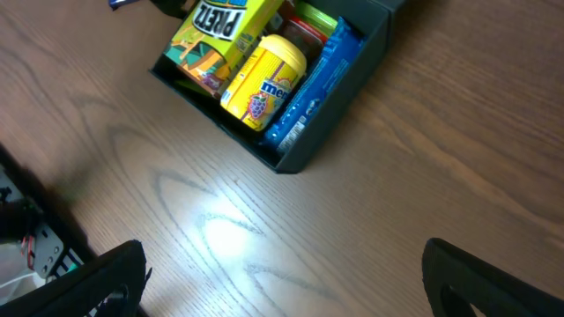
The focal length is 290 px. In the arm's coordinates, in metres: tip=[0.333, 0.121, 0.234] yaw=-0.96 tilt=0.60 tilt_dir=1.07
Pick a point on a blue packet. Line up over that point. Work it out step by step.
Blue packet: pixel (344, 47)
Going straight down, the gripper lands at: (342, 208)
Gap right in the image ≈ 0.009 m
Gap up in the image ≈ 0.171 m
Image right, in the arm's axes = (cos(yaw), sin(yaw)) = (cos(-0.96), sin(-0.96)) = (0.574, -0.819)
Image up, in the arm's axes = (-sin(yaw), cos(yaw)) = (0.819, 0.574)
Move = gap right · image right + gap up · image up = 0.009 · (0.574, -0.819) + 0.171 · (0.819, 0.574) = (0.145, 0.091) m
New position = tip + move = (0.333, 0.121) + (0.145, 0.091) = (0.478, 0.212) m
Length of the move = √(0.145² + 0.091²) = 0.171 m
Lined up already (within 0.02 m)? 0.171 ≥ 0.02, so no
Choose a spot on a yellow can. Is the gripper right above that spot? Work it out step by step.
Yellow can: pixel (269, 76)
Going straight down, the gripper lands at: (342, 208)
Gap right in the image ≈ -0.062 m
Gap up in the image ≈ 0.133 m
Image right, in the arm's axes = (cos(yaw), sin(yaw)) = (cos(-0.96), sin(-0.96)) = (0.574, -0.819)
Image up, in the arm's axes = (-sin(yaw), cos(yaw)) = (0.819, 0.574)
Move = gap right · image right + gap up · image up = -0.062 · (0.574, -0.819) + 0.133 · (0.819, 0.574) = (0.073, 0.127) m
New position = tip + move = (0.333, 0.121) + (0.073, 0.127) = (0.406, 0.248) m
Length of the move = √(0.073² + 0.127²) = 0.146 m
Lined up (within 0.02 m)? 0.146 ≥ 0.02, so no
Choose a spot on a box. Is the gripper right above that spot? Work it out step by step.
Box: pixel (368, 14)
Going straight down, the gripper lands at: (342, 208)
Gap right in the image ≈ 0.035 m
Gap up in the image ≈ 0.194 m
Image right, in the arm's axes = (cos(yaw), sin(yaw)) = (cos(-0.96), sin(-0.96)) = (0.574, -0.819)
Image up, in the arm's axes = (-sin(yaw), cos(yaw)) = (0.819, 0.574)
Move = gap right · image right + gap up · image up = 0.035 · (0.574, -0.819) + 0.194 · (0.819, 0.574) = (0.179, 0.083) m
New position = tip + move = (0.333, 0.121) + (0.179, 0.083) = (0.512, 0.204) m
Length of the move = √(0.179² + 0.083²) = 0.197 m
Lined up (within 0.02 m)? 0.197 ≥ 0.02, so no
